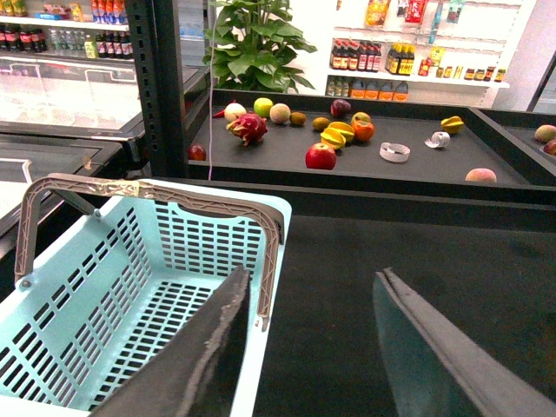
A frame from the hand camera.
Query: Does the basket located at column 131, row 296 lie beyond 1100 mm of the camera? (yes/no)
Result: no
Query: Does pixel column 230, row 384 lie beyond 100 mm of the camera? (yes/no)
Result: no
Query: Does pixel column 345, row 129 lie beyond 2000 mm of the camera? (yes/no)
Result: no
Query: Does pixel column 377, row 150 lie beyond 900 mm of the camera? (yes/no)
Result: yes
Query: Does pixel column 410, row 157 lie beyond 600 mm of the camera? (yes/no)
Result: yes
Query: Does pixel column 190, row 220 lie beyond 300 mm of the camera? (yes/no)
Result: yes
